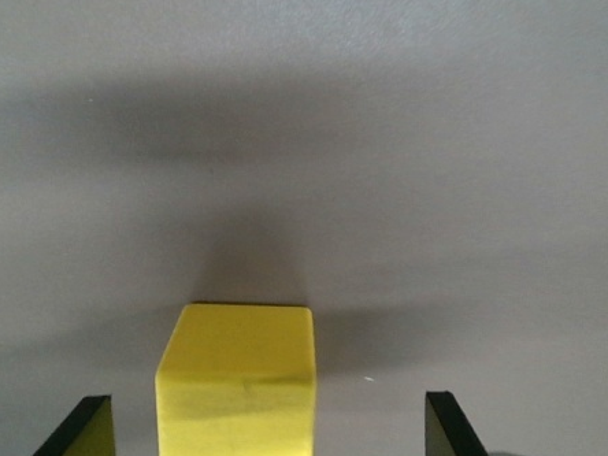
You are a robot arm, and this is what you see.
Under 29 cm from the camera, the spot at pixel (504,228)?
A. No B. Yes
B
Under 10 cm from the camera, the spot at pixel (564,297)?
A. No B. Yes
A
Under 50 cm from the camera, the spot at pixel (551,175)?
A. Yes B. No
A
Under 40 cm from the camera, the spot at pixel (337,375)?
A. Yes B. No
A
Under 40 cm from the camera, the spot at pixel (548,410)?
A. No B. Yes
B
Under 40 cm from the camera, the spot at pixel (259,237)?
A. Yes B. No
A
